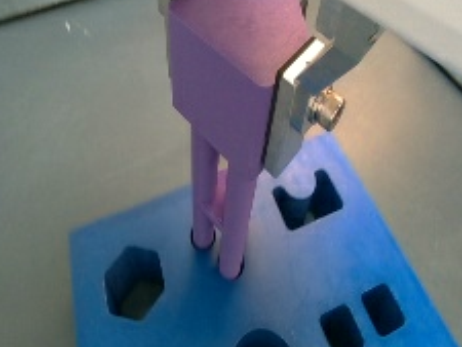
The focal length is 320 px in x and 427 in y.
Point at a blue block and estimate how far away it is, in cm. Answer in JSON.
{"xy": [325, 292], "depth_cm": 21.6}
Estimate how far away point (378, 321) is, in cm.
23.2
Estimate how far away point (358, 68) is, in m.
0.397
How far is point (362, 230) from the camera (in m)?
0.237
